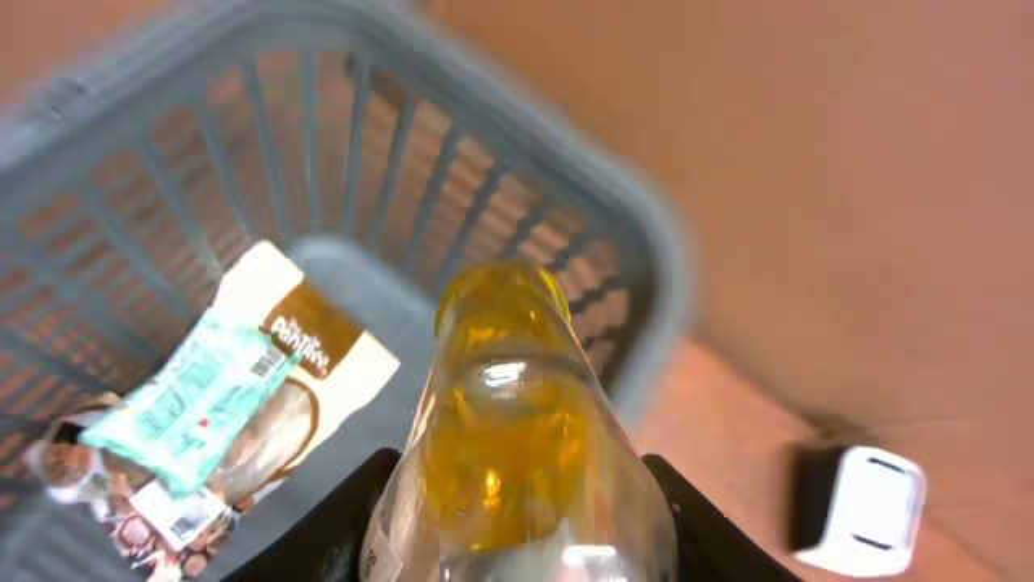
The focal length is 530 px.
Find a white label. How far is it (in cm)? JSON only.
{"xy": [181, 516], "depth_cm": 36.0}
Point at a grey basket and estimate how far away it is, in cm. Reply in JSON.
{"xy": [285, 122], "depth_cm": 36.0}
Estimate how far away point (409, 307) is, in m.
0.50
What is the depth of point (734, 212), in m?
0.49
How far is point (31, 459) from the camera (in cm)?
33.2
